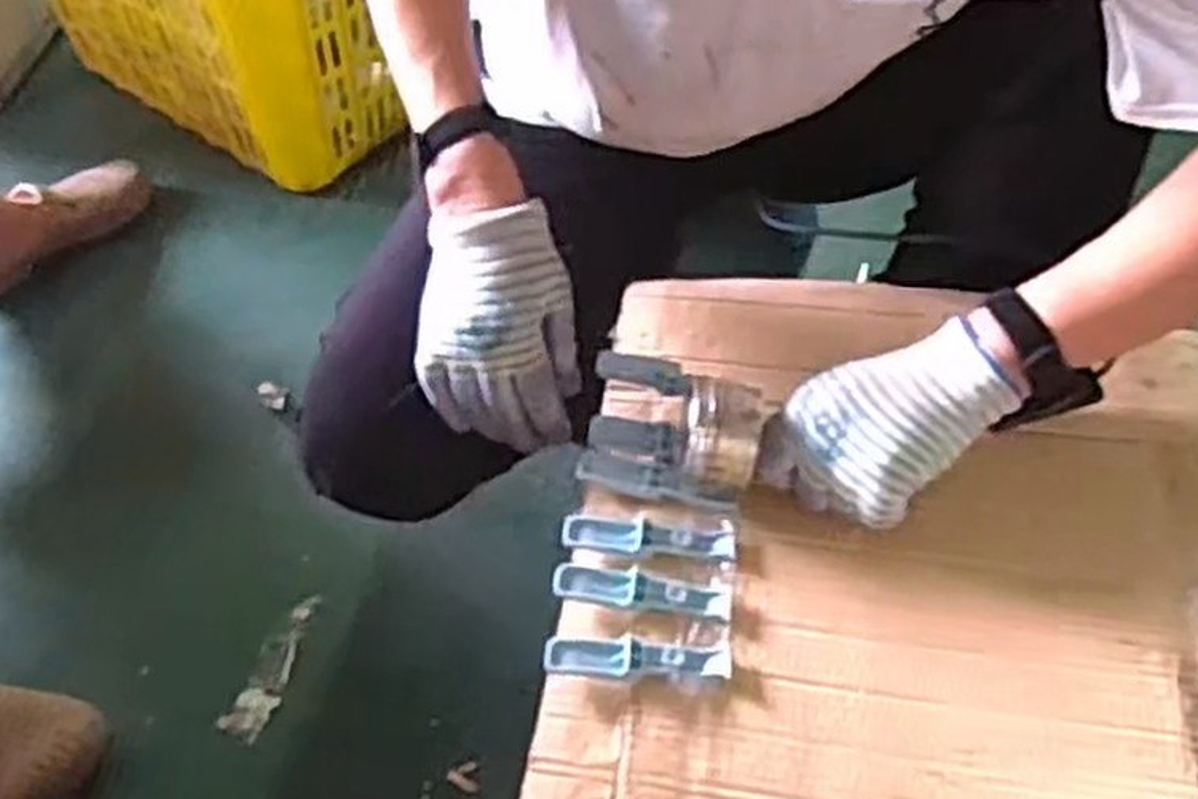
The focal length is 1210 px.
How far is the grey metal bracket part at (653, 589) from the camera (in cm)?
66.9
